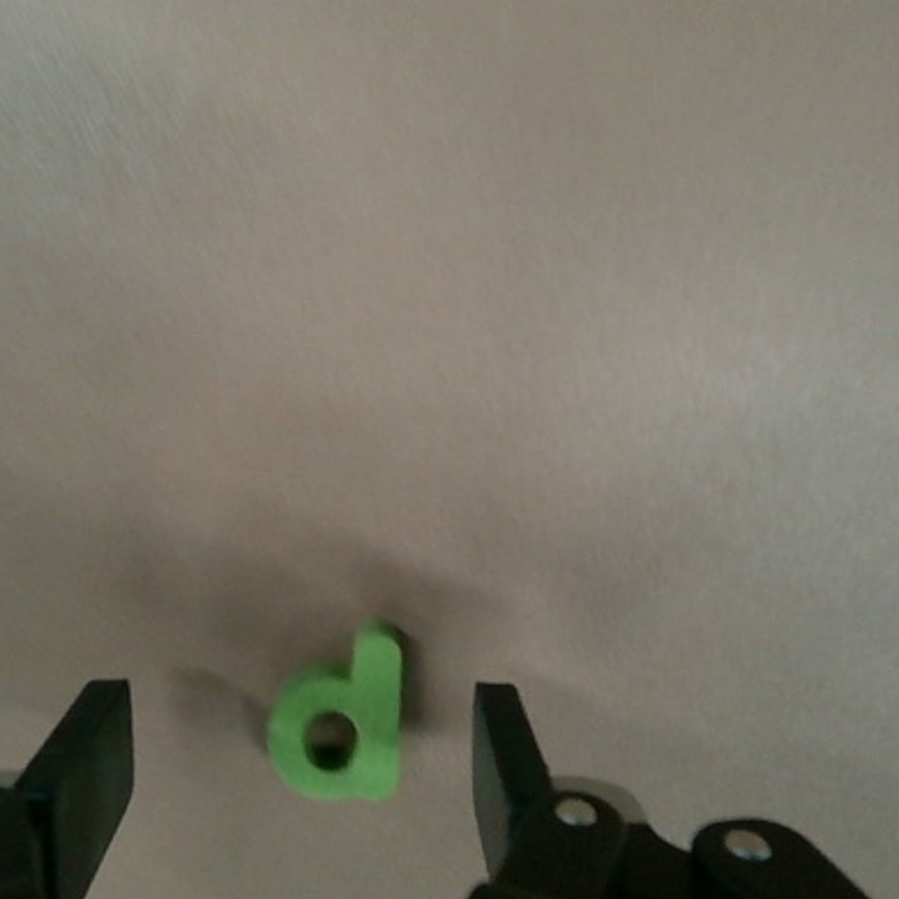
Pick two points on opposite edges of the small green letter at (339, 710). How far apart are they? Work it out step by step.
Real size ≈ 2.3 cm
Endpoints: (276, 707), (400, 713)
Size in pixels = √((400 − 276)² + (713 − 707)²) = 124 px
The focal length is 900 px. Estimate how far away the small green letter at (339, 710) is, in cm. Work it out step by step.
Depth = focal length × real size ÷ size in pixels = 900 × 2.3 ÷ 124 = 16.7 cm
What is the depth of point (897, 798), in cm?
16.9
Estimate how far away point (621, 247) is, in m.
0.158
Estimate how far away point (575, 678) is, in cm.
16.8
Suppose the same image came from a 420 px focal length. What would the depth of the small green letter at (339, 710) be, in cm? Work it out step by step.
Depth = focal length × real size ÷ size in pixels = 420 × 2.3 ÷ 124 = 7.8 cm
